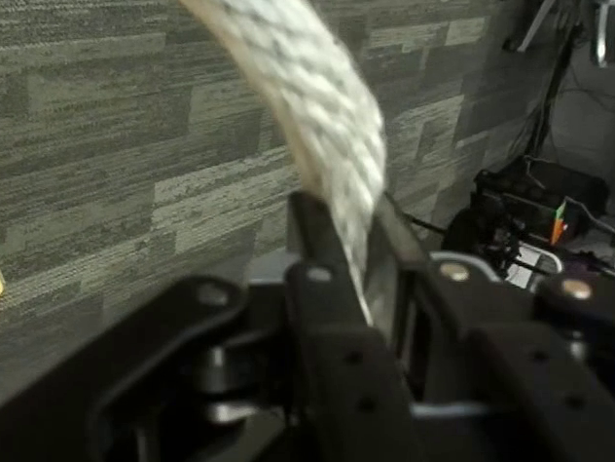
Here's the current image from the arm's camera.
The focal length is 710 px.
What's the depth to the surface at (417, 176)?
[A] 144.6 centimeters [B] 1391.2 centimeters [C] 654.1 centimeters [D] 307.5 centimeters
[D] 307.5 centimeters
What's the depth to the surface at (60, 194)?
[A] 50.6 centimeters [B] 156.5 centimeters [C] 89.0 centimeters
[B] 156.5 centimeters
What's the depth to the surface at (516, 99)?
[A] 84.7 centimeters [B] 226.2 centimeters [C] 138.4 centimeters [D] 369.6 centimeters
[D] 369.6 centimeters
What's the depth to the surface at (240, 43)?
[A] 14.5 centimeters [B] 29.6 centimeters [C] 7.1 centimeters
[A] 14.5 centimeters
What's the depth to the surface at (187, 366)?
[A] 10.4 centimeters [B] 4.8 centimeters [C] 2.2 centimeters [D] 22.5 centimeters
[A] 10.4 centimeters
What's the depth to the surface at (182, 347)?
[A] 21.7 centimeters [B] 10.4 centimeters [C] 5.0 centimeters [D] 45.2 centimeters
[B] 10.4 centimeters
